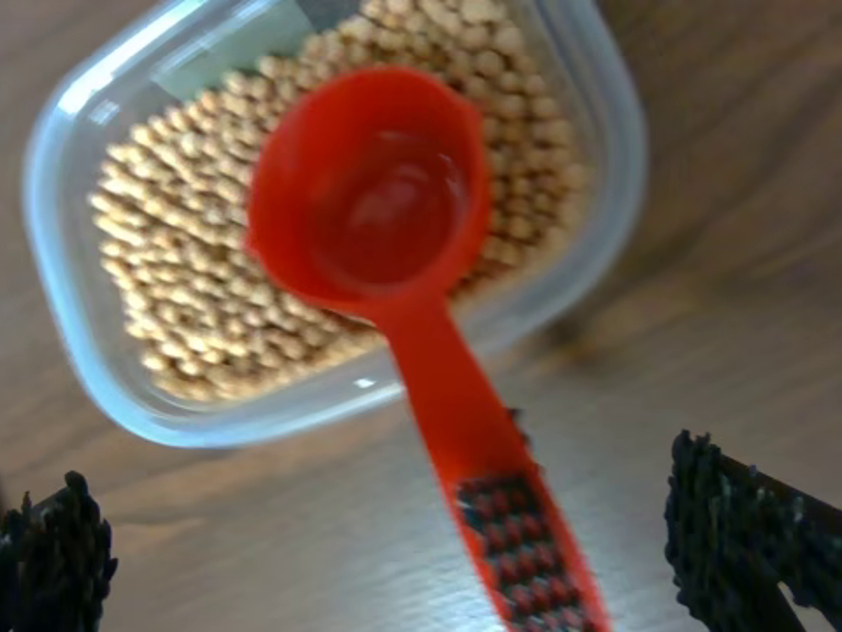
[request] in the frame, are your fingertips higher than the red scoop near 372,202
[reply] no
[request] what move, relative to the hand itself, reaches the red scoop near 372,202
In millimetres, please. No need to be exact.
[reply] 1 mm to the right, then 31 mm up, then 95 mm forward
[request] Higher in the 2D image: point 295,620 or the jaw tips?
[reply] the jaw tips
